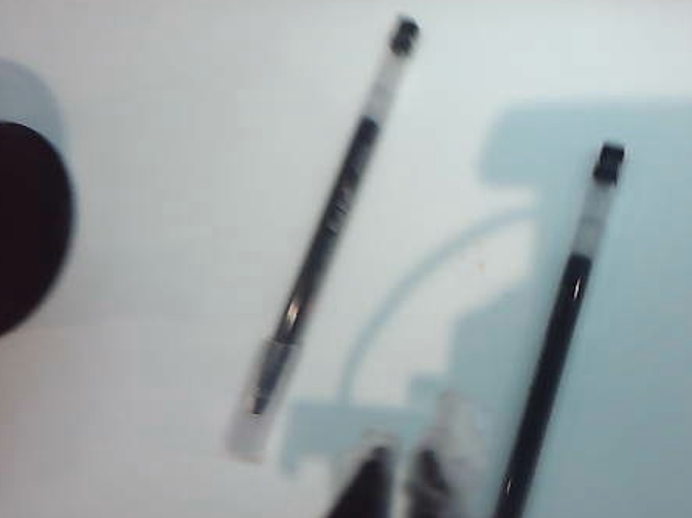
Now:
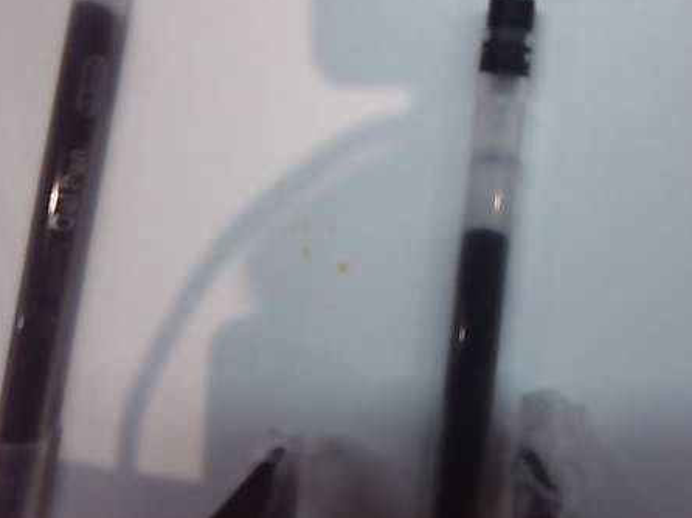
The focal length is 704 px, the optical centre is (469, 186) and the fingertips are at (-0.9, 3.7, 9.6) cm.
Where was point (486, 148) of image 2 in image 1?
[589, 216]
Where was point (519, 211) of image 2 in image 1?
[599, 250]
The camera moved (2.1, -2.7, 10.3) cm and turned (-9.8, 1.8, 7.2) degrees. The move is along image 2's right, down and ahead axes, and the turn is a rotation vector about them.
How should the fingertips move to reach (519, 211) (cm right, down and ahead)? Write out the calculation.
Same point in image 1: (599, 250)
Lens distortion: small
With the camera's turn undone = (599, 250) rotated by (9.8, -1.8, -7.2) degrees = (576, 114)
Shift in y = 114 - 211 = -97 px
Pixels from centre = 114 - 186 = -72 px
Depth = (focal length * move down - pixels from centre * move ahead) / shift = (704 * (-2.7) - (-72) * 10.3) / (-97) = (-1900.8 - (-741.6)) / (-97) = -1159.2 / (-97) = 12.0 cm
Right of the camera = (x - centre x) * depth / focal length = (519 - 469) * 12.0 / 704 = 0.9 cm
Down from the camera = (y - centre y) * depth / focal length = (211 - 186) * 12.0 / 704 = 0.4 cm
Offset = (right, down, depth) - fingertips = (0.9, 0.4, 12.0) - (-0.9, 3.7, 9.6) = (1.8, -3.3, 2.4) cm
Would closing now pinch that exact spot? no
